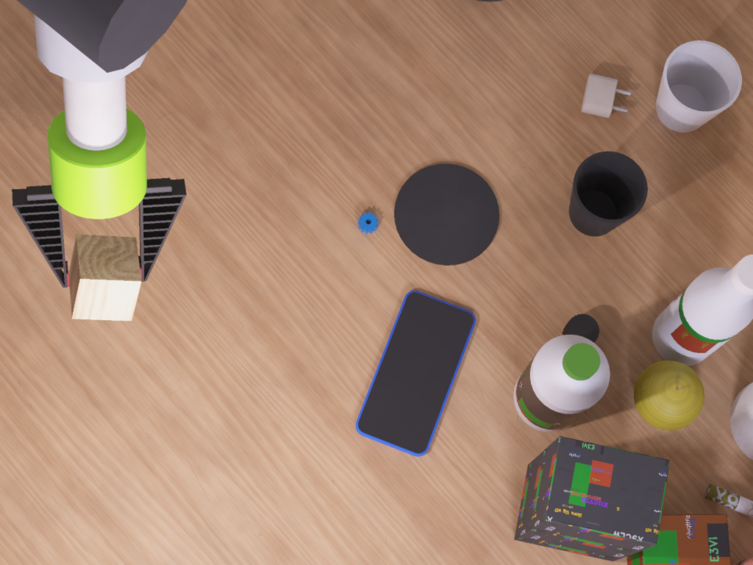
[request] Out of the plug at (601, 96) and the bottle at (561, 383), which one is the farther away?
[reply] The plug
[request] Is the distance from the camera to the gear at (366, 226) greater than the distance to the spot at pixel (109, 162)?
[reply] Yes
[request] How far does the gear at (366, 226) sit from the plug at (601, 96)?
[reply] 0.27m
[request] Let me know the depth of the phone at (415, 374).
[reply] 1.42m
